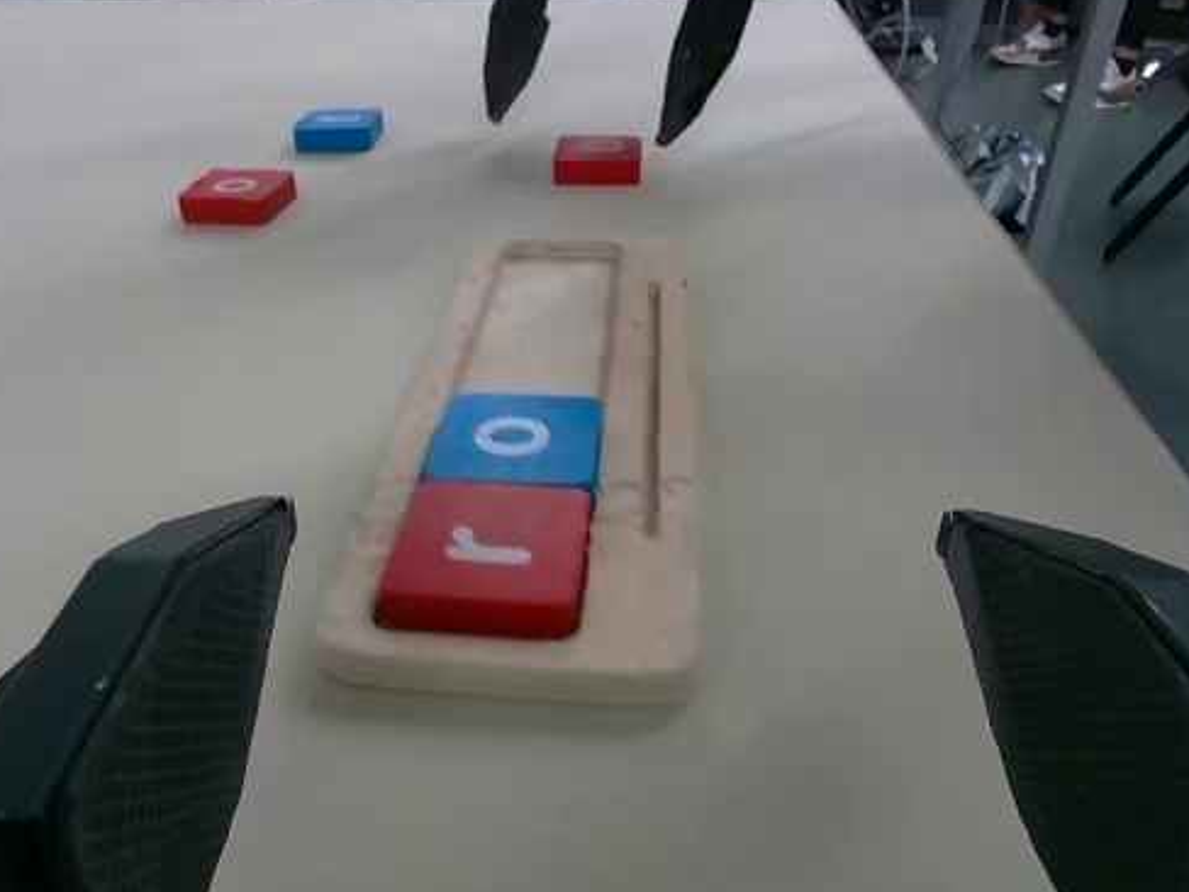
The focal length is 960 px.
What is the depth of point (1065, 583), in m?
0.08
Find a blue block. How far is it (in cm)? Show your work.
Location: (493, 437)
Edges: (437, 432), (597, 444)
Span in pixels = √((597 − 437)² + (444 − 432)²) = 160 px
Real span ≈ 3.0 cm
Distance from the camera = focal length × real span / span in pixels = 960 × 3.0 / 160 = 18.0 cm
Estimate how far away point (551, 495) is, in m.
0.16
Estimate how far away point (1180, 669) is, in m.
0.07
